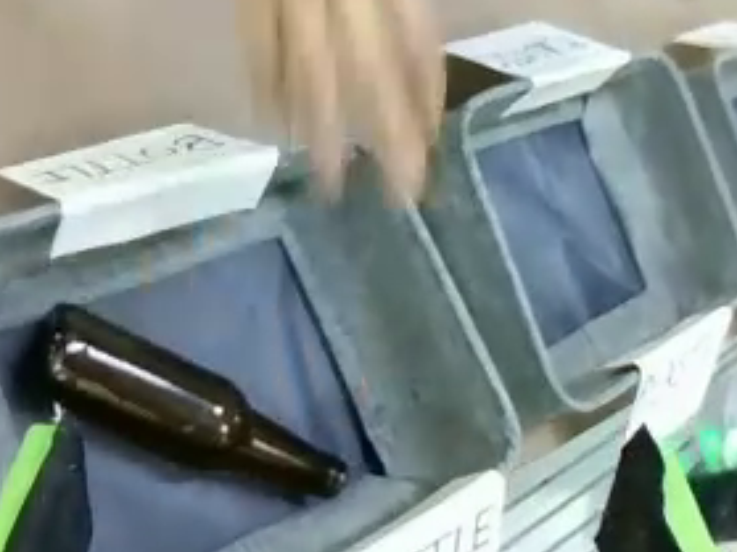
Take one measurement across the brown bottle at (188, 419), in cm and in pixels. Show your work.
Physical size ≈ 5.2 cm
Opposite edges: (169, 458), (211, 373)
Size in pixels = sqrt((211 - 169)^2 + (458 - 373)^2) = 95 px
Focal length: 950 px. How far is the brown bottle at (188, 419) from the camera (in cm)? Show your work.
Depth = focal length * physical size / size in pixels = 950 * 5.2 / 95 = 52.0 cm
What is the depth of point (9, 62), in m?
0.587
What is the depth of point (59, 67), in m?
0.606
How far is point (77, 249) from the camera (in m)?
0.512
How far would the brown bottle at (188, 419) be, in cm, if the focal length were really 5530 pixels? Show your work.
Depth = focal length * physical size / size in pixels = 5530 * 5.2 / 95 = 302.7 cm
